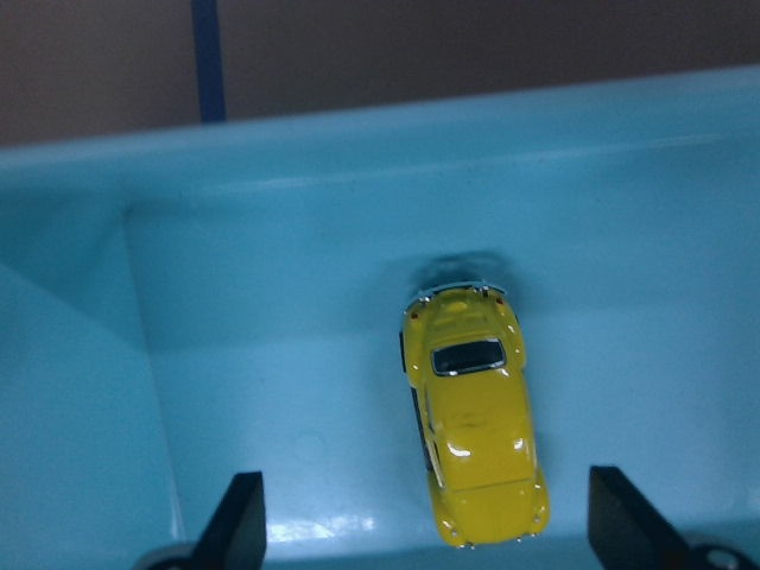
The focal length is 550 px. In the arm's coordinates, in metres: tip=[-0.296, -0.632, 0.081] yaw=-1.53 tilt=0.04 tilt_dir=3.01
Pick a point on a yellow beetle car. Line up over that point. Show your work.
Yellow beetle car: pixel (473, 413)
Where the gripper would land: (415, 423)
Error right in the picture ~ 0.020 m
Error up in the picture ~ 0.007 m
Picture right, in the arm's axes = (cos(yaw), sin(yaw)) = (cos(-1.53), sin(-1.53)) = (0.041, -0.999)
Picture up, in the arm's axes = (-sin(yaw), cos(yaw)) = (0.999, 0.041)
Move = error right * picture right + error up * picture up = 0.020 * (0.041, -0.999) + 0.007 * (0.999, 0.041) = (0.008, -0.020) m
Goal = tip + move = (-0.296, -0.632) + (0.008, -0.020) = (-0.288, -0.652) m
Distance to move = sqrt(0.008**2 + (-0.020)**2) = 0.022 m
Already lined up (within 0.02 m)? 0.022 >= 0.02, so no
